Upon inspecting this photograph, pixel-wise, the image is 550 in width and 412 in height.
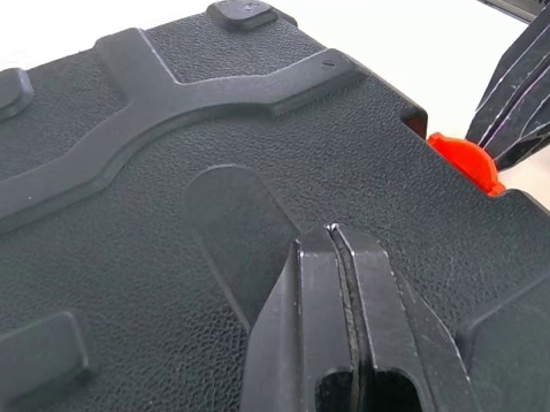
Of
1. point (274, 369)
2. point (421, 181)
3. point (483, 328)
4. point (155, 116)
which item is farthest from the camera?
point (155, 116)

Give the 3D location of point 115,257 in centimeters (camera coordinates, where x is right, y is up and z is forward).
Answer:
(-3.9, -1.3, 11.4)

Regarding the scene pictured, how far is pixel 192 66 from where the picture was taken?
0.533ft

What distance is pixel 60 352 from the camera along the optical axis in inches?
3.88

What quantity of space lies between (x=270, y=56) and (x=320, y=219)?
0.074m

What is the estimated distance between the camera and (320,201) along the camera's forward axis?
0.120 m

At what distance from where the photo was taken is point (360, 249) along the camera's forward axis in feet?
0.265

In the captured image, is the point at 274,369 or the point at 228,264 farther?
the point at 228,264

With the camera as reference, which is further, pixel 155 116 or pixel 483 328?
pixel 155 116

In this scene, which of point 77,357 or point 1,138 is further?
point 1,138

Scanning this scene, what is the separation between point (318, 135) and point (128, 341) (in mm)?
77

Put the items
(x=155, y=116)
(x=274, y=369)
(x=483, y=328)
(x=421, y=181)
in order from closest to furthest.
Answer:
(x=274, y=369), (x=483, y=328), (x=421, y=181), (x=155, y=116)

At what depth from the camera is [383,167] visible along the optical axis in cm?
12.6

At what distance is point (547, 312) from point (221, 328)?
0.072 meters

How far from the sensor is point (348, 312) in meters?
0.066

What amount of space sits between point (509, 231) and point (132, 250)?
0.094 meters

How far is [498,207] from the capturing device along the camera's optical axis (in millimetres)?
115

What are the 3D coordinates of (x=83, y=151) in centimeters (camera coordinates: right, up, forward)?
(-5.7, 1.6, 13.9)

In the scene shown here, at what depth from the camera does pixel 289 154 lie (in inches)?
5.18

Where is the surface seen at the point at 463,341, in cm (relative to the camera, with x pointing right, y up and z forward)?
(4.0, -2.9, 9.4)

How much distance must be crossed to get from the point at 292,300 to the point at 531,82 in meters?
0.116

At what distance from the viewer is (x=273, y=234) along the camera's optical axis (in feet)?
0.375

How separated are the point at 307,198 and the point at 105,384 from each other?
6.5 cm
